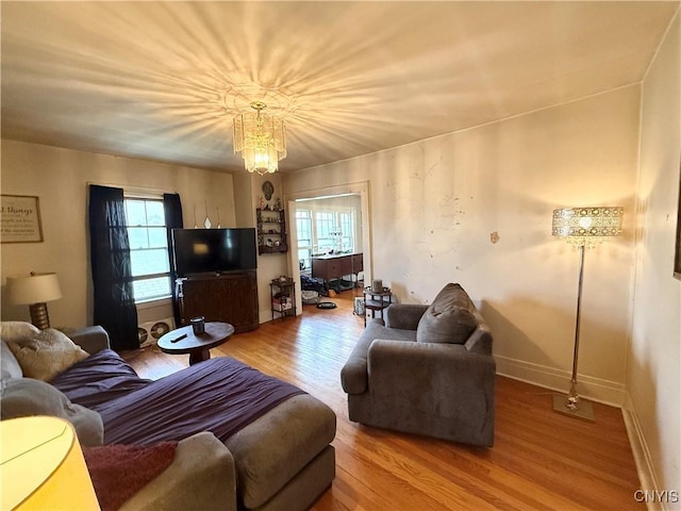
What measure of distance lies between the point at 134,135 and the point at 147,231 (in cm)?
152

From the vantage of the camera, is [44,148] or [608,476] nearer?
[608,476]

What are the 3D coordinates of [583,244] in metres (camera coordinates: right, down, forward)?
(1.77, -0.08, 2.11)

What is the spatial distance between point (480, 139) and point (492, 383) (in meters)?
2.20

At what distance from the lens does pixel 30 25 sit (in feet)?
4.27

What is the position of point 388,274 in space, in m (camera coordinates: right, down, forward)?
(0.62, 0.24, 3.71)

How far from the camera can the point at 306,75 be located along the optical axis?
69.3 inches

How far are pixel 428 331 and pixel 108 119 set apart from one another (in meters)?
3.06

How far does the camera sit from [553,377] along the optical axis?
8.25 feet

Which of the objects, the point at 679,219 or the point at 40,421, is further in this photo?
the point at 679,219

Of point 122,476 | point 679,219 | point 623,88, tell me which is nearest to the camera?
point 122,476

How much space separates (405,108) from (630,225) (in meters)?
1.90

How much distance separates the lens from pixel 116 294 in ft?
11.4

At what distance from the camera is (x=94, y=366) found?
2.13 m

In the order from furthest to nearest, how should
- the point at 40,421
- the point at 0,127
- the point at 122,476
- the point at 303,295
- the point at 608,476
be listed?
1. the point at 303,295
2. the point at 0,127
3. the point at 608,476
4. the point at 122,476
5. the point at 40,421

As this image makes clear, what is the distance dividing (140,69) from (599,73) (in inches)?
113

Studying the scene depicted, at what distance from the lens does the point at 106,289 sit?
3.41 meters

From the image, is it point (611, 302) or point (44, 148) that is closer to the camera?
point (611, 302)

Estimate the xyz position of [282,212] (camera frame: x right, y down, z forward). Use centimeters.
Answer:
(-97, -72, 486)

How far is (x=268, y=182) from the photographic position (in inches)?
183

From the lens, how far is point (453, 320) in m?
2.00

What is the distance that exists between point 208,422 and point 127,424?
1.38 feet

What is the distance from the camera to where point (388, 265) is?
3.70m
